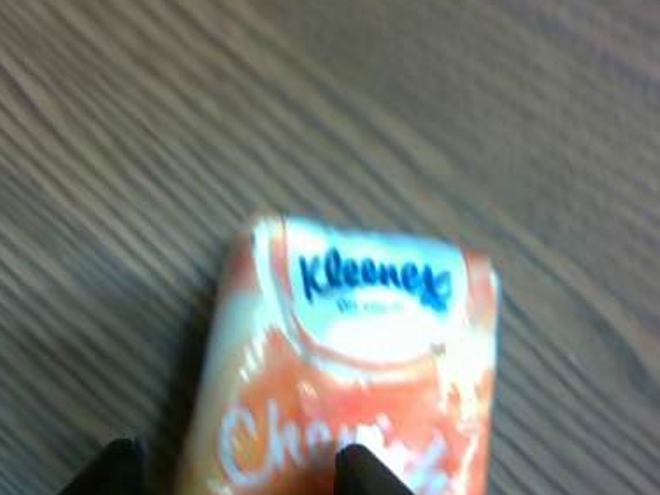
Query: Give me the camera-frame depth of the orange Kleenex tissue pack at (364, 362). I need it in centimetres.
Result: About 9.8 centimetres
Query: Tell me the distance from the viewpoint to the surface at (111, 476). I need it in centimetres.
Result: About 7.3 centimetres
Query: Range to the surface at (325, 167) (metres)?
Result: About 0.139 metres
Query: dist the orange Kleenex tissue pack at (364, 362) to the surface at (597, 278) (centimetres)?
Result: About 8.3 centimetres
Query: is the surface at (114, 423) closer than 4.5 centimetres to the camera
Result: No
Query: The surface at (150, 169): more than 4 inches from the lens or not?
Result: Yes
